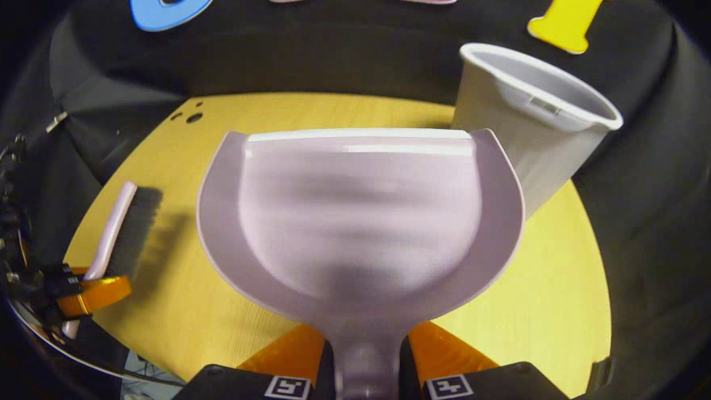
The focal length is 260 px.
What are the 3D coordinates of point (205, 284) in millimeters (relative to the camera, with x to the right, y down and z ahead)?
(-171, 108, 242)

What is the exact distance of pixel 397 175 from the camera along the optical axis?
0.558 ft

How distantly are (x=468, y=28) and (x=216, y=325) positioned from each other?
486 millimetres

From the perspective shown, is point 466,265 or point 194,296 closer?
point 466,265

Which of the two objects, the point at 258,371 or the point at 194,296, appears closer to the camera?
the point at 258,371

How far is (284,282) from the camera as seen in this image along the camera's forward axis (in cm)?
14.6

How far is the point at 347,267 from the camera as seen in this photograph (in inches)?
6.00

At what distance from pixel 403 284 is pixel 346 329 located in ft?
0.16

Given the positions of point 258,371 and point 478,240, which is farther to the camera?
point 478,240

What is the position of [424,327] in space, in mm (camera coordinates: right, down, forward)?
(35, 74, 112)

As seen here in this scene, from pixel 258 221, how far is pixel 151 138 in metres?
0.53

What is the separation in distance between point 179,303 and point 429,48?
0.48 m

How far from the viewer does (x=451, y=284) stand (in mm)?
134

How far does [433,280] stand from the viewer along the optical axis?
0.14 meters

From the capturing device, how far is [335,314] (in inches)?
4.92

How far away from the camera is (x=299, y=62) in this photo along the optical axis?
0.33 m

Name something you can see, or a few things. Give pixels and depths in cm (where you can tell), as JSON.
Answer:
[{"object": "garbage bin", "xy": [530, 130]}, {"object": "dustpan", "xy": [361, 227], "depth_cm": 16.3}]

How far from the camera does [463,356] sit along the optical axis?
0.08 meters
